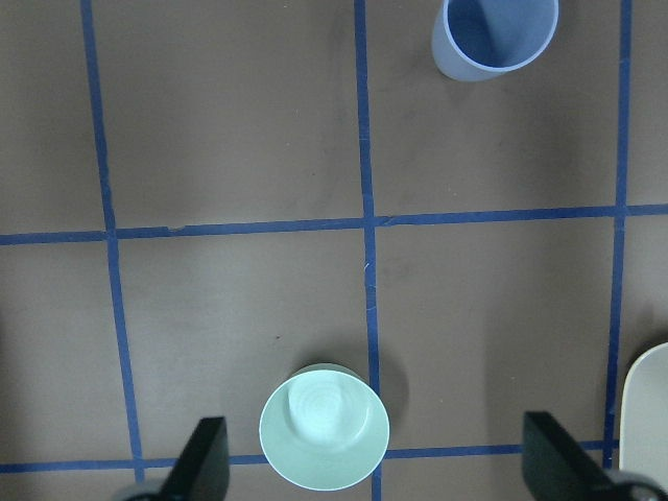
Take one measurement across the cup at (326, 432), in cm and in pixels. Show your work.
Actual span ≈ 11.5 cm
Opposite edges: (280, 386), (368, 474)
Span in pixels = √((368 − 280)² + (474 − 386)²) = 124 px
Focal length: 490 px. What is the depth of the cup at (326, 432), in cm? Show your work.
Distance from the camera = focal length × actual span / span in pixels = 490 × 11.5 / 124 = 45.4 cm
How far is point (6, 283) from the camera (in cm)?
46.6
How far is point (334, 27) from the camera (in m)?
0.428
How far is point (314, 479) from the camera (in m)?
0.458
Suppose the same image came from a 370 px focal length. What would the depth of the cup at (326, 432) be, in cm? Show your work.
Distance from the camera = focal length × actual span / span in pixels = 370 × 11.5 / 124 = 34.3 cm
